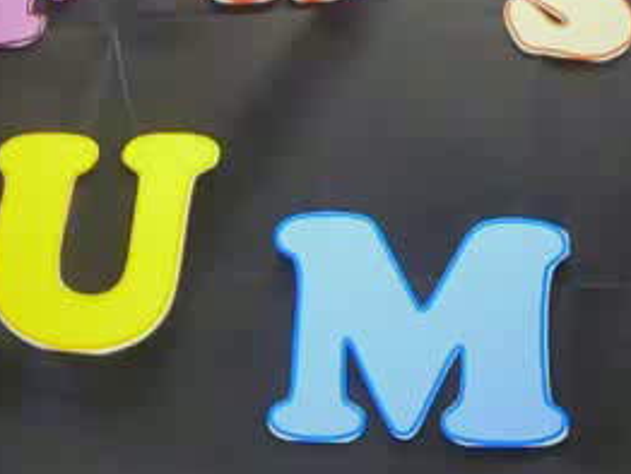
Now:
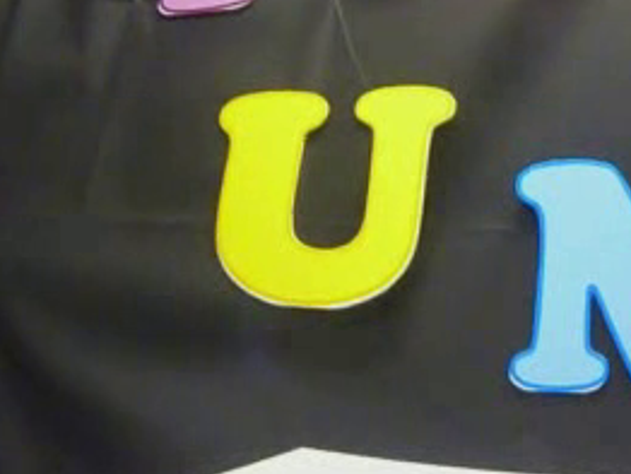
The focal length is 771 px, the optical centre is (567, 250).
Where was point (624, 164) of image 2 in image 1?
[381, 218]
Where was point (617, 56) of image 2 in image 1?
[381, 108]
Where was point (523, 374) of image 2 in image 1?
[281, 423]
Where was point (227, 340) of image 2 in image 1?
[0, 381]
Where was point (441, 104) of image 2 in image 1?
[206, 152]
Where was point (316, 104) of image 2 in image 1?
[87, 147]
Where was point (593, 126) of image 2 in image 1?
[353, 178]
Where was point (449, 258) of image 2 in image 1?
[208, 307]
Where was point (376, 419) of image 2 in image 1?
[139, 464]
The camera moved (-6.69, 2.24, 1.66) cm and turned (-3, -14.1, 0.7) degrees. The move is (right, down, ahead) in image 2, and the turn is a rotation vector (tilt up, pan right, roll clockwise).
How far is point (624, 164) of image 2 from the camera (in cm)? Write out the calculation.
Same point in image 1: (381, 218)
Lens distortion: too large to triangulate
Depth by eye ≈ 90.6 cm
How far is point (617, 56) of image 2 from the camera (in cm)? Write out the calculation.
Same point in image 1: (381, 108)
Lens distortion: too large to triangulate
Depth by eye ≈ 93.6 cm
